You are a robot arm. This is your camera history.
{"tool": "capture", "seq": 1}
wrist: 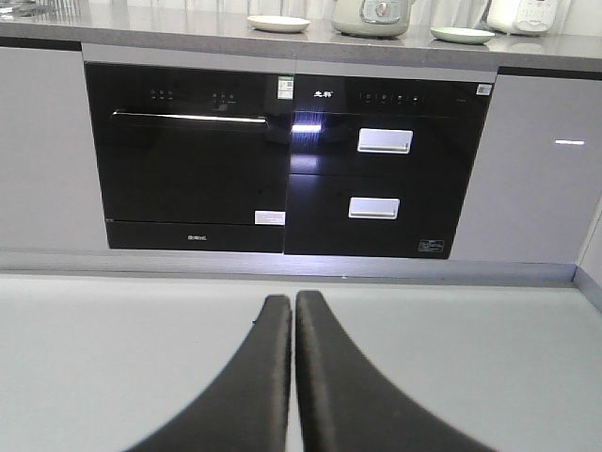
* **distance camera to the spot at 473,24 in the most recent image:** 1.9m
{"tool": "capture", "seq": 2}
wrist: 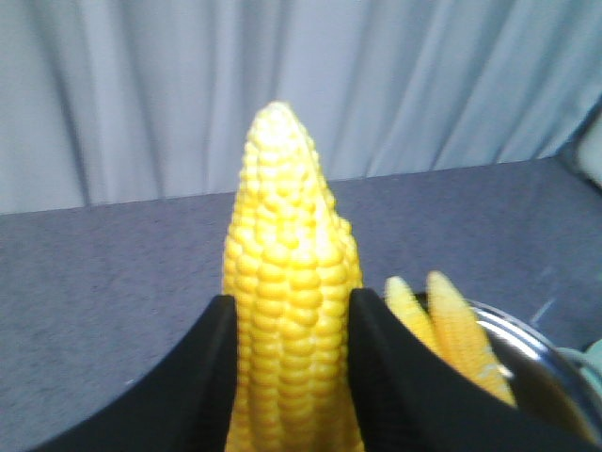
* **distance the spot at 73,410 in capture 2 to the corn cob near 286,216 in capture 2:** 0.4m
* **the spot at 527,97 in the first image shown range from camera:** 1.4m
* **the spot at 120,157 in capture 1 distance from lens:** 1.4m
